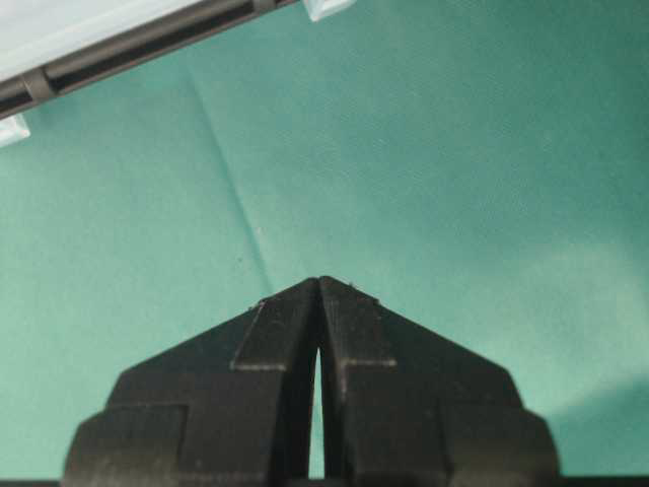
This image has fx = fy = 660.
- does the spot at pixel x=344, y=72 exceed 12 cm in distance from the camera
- yes
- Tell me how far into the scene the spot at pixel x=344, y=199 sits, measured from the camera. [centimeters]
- 28.0 cm from the camera.
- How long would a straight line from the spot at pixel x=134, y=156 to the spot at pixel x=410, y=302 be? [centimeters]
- I get 13.2 cm.
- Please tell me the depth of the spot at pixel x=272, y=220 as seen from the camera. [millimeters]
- Its depth is about 279 mm.
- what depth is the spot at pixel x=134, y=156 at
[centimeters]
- The spot at pixel x=134, y=156 sits about 27.0 cm away.
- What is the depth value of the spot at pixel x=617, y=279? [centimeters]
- I'd estimate 29.5 cm.
